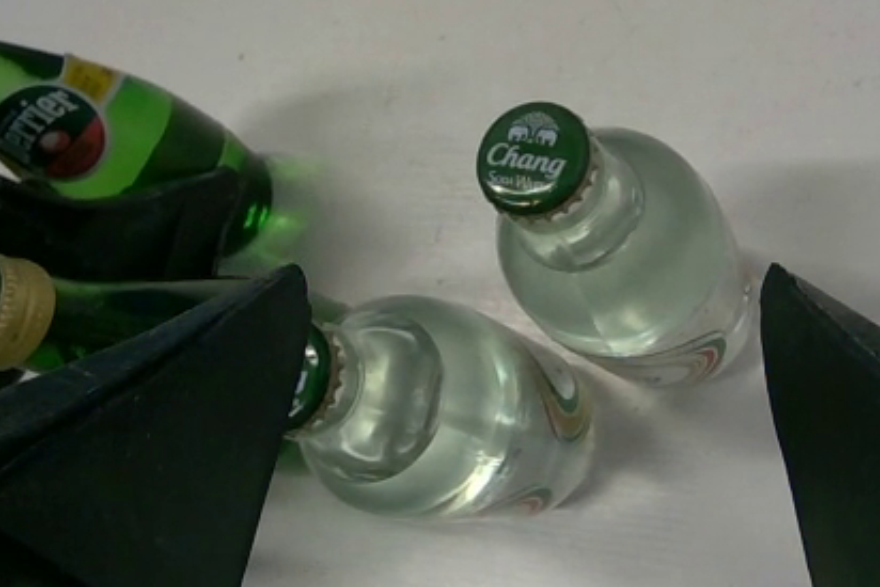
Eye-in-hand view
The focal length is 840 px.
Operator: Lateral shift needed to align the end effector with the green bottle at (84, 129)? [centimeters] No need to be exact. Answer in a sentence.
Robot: The side offset from the fingertips to the green bottle at (84, 129) works out to 18 centimeters to the left.
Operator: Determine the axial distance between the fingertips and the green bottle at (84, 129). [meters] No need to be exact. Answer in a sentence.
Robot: Measured along the approach axis, the fingertips are short of the green bottle at (84, 129) by 0.14 meters.
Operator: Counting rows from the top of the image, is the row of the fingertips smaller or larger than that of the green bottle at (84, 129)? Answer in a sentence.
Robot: The row number is larger for the fingertips.
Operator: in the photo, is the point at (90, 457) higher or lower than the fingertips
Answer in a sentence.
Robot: In the photo, the point at (90, 457) appears lower than the fingertips.
